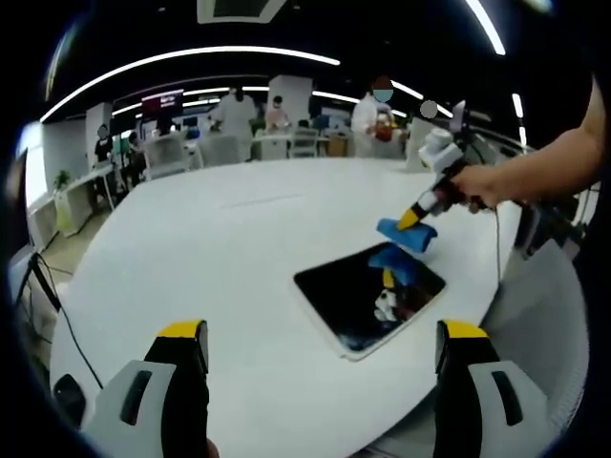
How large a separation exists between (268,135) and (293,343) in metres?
3.676

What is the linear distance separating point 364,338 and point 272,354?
0.111 m

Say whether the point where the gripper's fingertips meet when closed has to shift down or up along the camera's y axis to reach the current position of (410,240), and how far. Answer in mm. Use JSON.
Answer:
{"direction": "up", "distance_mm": 37}

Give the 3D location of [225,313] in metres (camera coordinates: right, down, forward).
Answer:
(-0.123, 0.109, 0.239)

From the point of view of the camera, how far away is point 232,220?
1.522 ft

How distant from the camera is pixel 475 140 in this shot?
399.2 cm

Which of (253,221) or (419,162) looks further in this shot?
(419,162)

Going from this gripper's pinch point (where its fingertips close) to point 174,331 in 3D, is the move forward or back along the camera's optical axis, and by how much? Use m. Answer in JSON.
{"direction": "back", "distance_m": 0.046}

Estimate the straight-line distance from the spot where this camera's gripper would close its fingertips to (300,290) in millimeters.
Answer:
165

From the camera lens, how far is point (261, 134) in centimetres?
299.0

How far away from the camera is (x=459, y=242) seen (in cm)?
44.5

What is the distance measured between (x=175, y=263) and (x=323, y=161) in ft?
3.461

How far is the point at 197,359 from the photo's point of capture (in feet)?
0.221

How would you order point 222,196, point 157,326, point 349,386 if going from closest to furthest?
1. point 349,386
2. point 157,326
3. point 222,196

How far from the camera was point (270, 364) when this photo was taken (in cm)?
18.6

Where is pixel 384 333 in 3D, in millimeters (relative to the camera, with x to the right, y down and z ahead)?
(85, 127, 224)

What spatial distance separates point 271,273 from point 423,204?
277 mm

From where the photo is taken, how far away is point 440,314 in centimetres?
25.2

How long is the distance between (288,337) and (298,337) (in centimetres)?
1.2

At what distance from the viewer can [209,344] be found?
0.630ft

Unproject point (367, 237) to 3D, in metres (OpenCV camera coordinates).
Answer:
(0.111, 0.009, 0.439)

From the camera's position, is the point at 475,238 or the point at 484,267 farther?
the point at 475,238

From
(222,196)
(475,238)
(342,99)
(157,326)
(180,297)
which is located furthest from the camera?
(342,99)

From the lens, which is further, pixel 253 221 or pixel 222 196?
pixel 222 196

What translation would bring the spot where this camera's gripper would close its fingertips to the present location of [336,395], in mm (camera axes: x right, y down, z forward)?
(23, 117, 34)

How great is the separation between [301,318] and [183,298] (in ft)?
0.593

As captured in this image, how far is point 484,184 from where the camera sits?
23.2 cm
